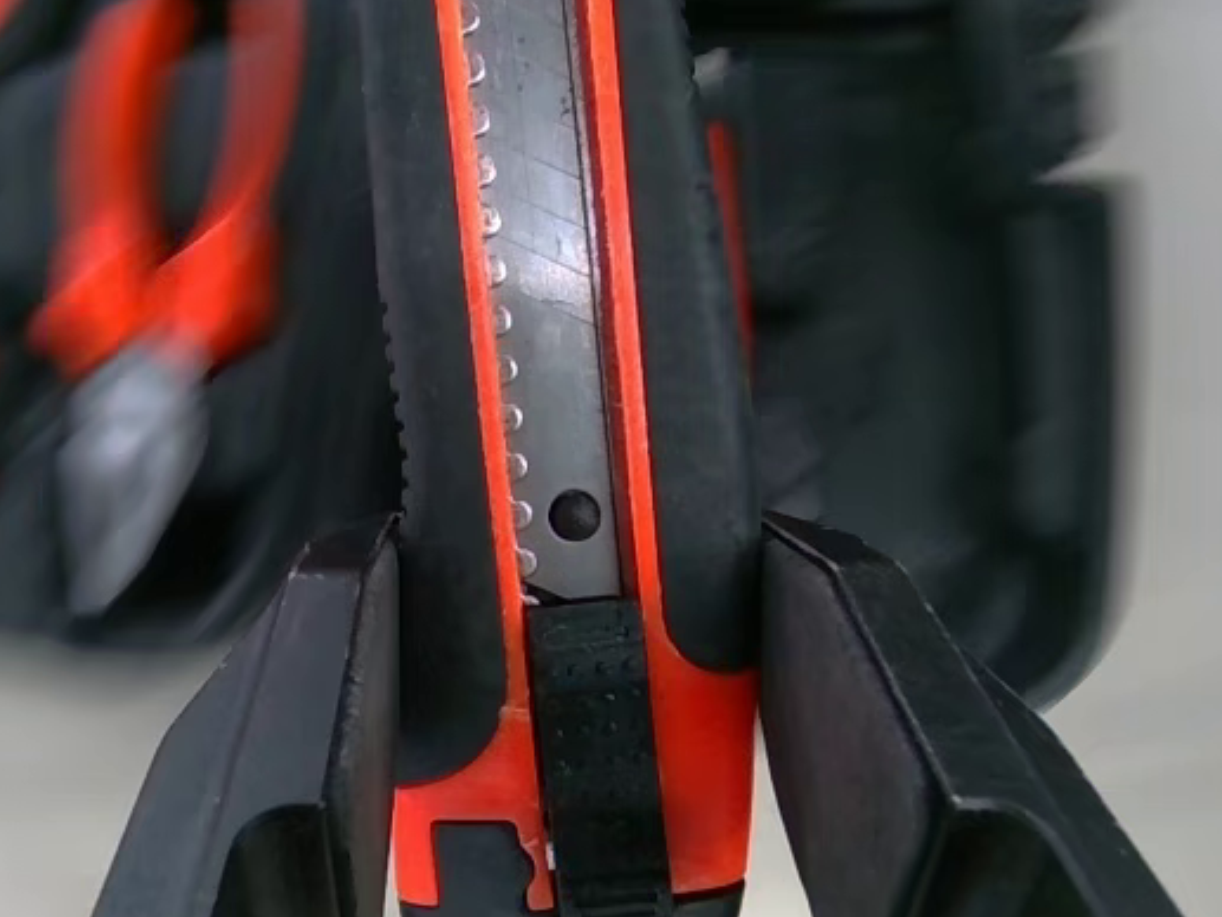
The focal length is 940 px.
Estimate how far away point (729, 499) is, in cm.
9.3
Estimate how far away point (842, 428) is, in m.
0.17
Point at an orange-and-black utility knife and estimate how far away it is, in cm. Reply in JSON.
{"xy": [556, 284], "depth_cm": 9.4}
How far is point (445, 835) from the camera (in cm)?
9.6
